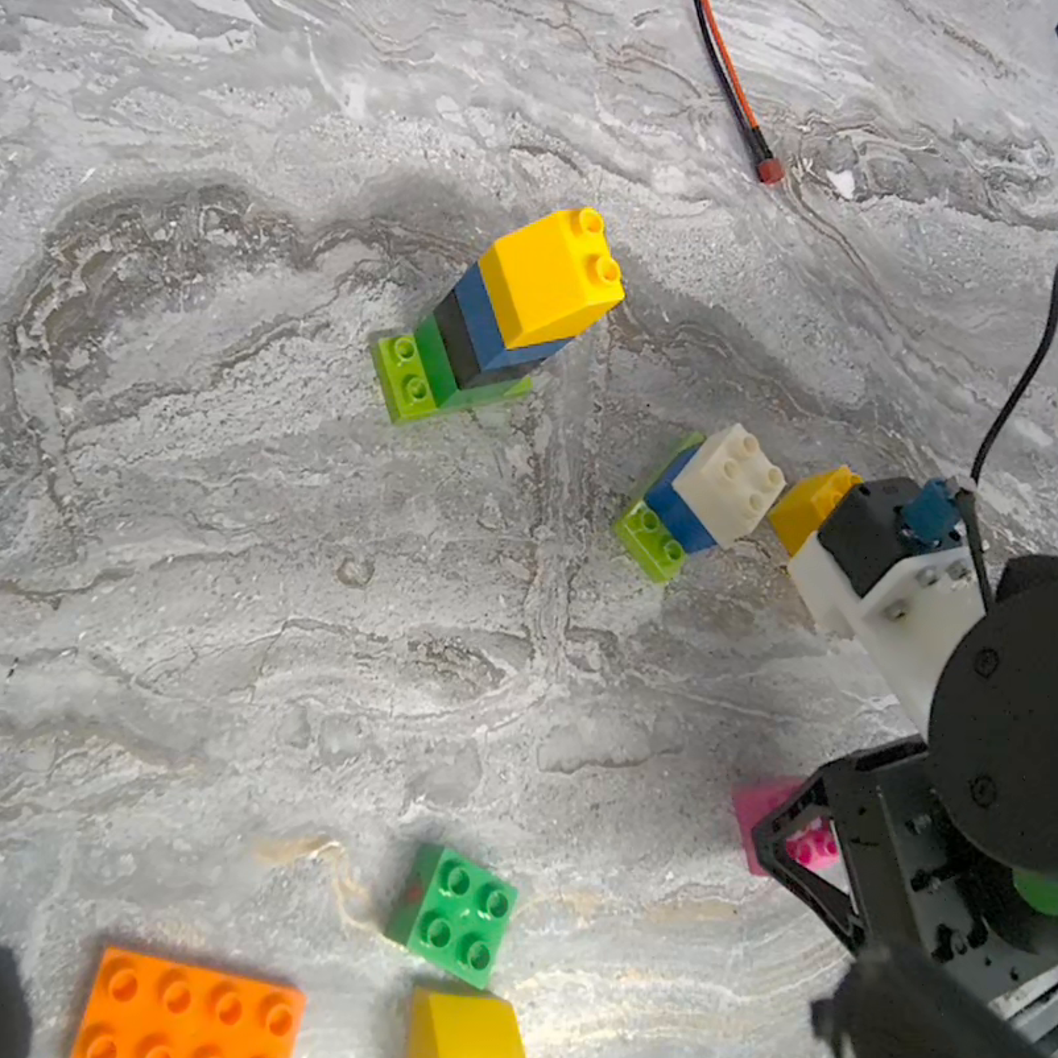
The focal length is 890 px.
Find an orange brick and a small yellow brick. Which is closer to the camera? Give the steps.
Orange brick: at (190, 1033), depth ~ 26.0 cm
Small yellow brick: at (552, 268), depth ~ 28.7 cm
Depths: 26.0 < 28.7
Answer: orange brick
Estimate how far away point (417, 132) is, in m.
0.392
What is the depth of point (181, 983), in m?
0.261
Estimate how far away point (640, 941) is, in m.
0.337
